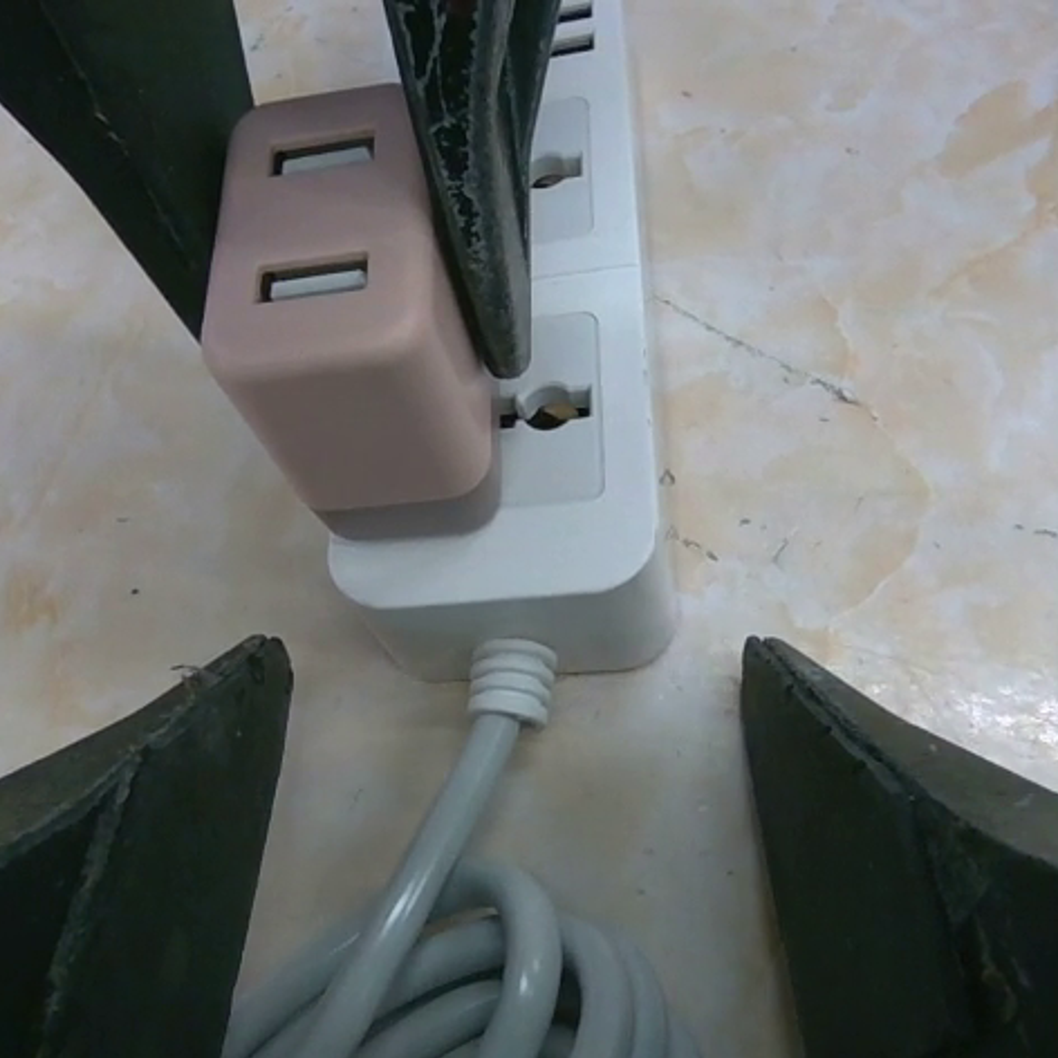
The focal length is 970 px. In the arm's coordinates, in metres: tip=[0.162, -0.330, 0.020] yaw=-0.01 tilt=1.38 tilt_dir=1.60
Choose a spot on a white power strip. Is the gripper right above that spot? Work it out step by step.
White power strip: pixel (554, 577)
Where the gripper would land: (513, 663)
Offset right in the picture ≈ 0.010 m
Offset up in the picture ≈ 0.004 m
Picture right, in the arm's axes = (cos(yaw), sin(yaw)) = (cos(-0.01), sin(-0.01)) = (1.000, -0.010)
Picture up, in the arm's axes = (-sin(yaw), cos(yaw)) = (0.010, 1.000)
Move = offset right · picture right + offset up · picture up = 0.010 · (1.000, -0.010) + 0.004 · (0.010, 1.000) = (0.010, 0.004) m
New position = tip + move = (0.162, -0.330) + (0.010, 0.004) = (0.172, -0.326) m
Distance to move = √(0.010² + 0.004²) = 0.011 m
Lined up (within 0.02 m)? 0.011 < 0.02, so yes
